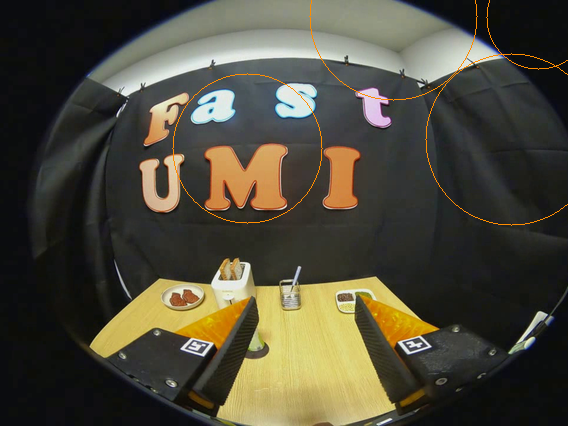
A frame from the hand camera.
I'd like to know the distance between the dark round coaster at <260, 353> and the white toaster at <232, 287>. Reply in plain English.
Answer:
The distance is about 24.5 cm.
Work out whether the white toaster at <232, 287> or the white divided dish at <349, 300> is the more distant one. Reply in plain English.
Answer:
The white divided dish is farther.
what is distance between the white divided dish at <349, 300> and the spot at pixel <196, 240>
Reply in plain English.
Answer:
Around 72.0 cm.
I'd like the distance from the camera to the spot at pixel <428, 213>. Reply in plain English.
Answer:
It's about 76.5 cm away.
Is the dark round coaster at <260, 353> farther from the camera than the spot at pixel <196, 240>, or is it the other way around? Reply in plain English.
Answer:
The spot at pixel <196, 240>, I'd say.
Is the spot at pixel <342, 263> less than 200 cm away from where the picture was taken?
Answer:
yes
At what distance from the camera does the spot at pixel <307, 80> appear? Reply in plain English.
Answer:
It's roughly 74.7 cm from the lens.
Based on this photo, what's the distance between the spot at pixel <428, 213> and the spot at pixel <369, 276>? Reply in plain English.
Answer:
Around 47.0 cm, point to point.
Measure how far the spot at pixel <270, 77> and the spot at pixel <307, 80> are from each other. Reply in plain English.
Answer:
The distance is about 18.9 cm.
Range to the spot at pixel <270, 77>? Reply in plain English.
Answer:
It's roughly 74.8 cm from the lens.
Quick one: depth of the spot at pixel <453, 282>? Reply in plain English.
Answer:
About 61.6 cm from the camera.
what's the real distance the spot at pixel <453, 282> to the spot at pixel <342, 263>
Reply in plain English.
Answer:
About 60.7 cm.
